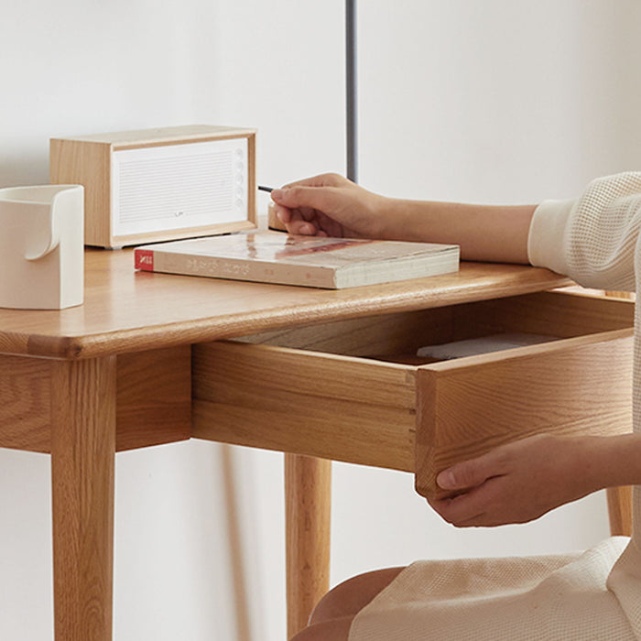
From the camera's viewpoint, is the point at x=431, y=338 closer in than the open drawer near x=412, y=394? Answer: No.
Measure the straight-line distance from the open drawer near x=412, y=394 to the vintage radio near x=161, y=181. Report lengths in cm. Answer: Approximately 56.2 cm.
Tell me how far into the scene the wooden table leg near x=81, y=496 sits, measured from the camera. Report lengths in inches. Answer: Approximately 58.6 in.
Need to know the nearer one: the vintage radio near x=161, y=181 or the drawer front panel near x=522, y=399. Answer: The drawer front panel.
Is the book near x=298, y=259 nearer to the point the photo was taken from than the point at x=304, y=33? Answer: Yes.
